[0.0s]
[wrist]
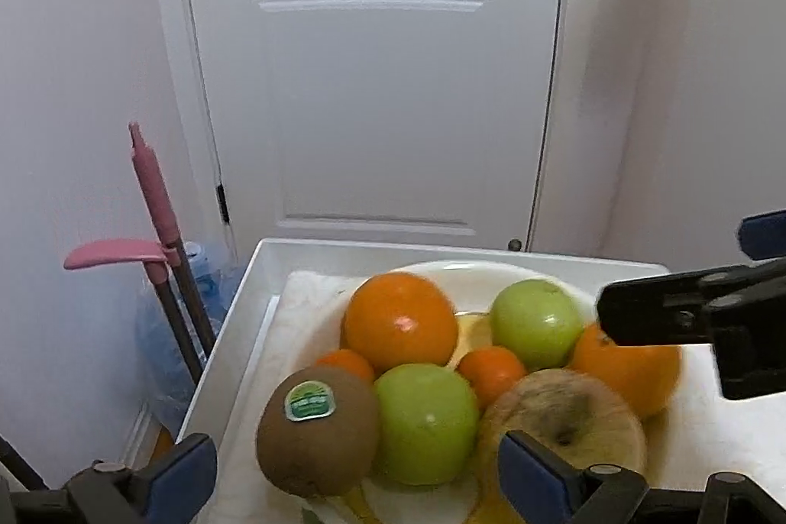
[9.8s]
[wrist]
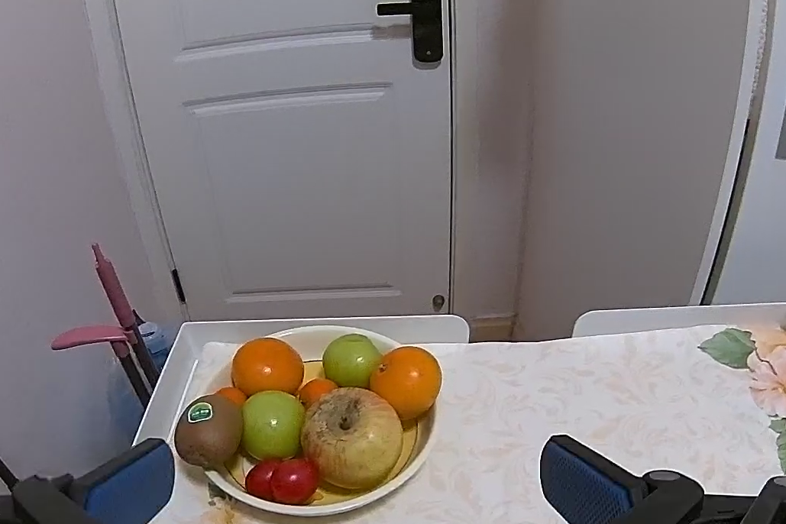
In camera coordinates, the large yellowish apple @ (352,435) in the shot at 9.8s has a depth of 382 millimetres.
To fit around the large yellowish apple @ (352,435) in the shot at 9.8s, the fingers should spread 71 millimetres.
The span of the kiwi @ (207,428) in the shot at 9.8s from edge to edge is 46 millimetres.
